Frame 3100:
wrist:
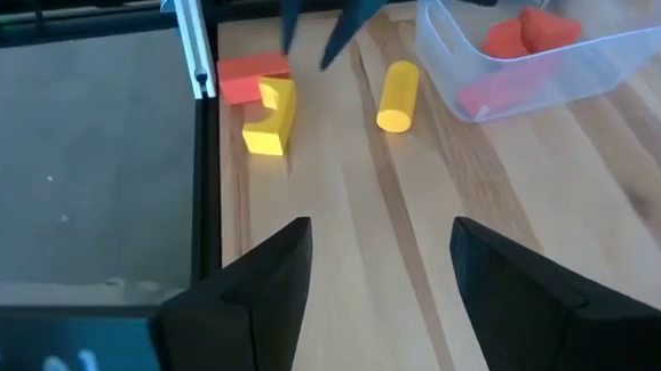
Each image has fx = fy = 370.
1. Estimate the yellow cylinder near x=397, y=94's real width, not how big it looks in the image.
Approximately 3.1 cm.
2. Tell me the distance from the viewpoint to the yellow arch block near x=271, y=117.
Approximately 30.2 cm.
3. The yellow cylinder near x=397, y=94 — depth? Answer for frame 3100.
Approximately 31.7 cm.
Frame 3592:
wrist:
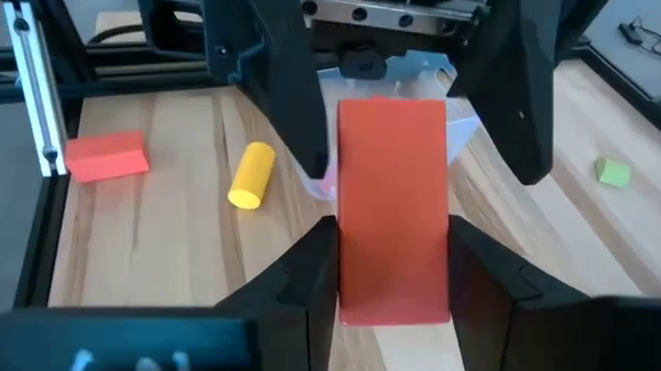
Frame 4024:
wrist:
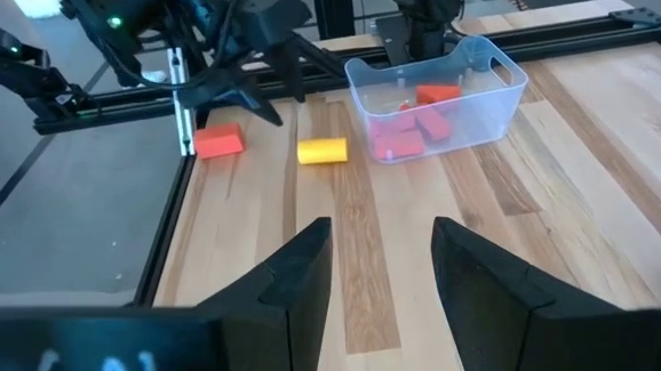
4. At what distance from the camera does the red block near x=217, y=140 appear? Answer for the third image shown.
Approximately 49.3 cm.
